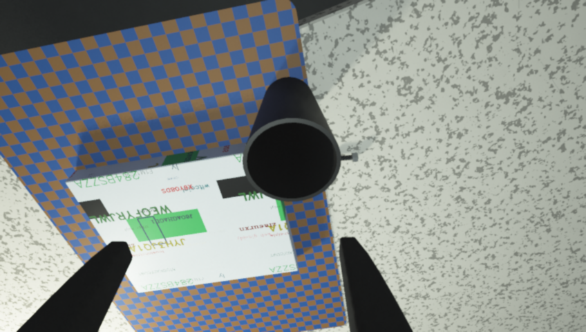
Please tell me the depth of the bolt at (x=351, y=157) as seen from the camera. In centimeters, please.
35.8 cm
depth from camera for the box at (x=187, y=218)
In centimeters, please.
37.5 cm
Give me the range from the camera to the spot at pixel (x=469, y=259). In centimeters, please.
45.9 cm
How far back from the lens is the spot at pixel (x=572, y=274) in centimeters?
48.3 cm
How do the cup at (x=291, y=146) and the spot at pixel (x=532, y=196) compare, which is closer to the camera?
the cup at (x=291, y=146)
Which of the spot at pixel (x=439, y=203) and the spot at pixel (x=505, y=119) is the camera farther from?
the spot at pixel (x=439, y=203)
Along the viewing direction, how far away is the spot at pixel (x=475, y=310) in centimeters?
52.2 cm
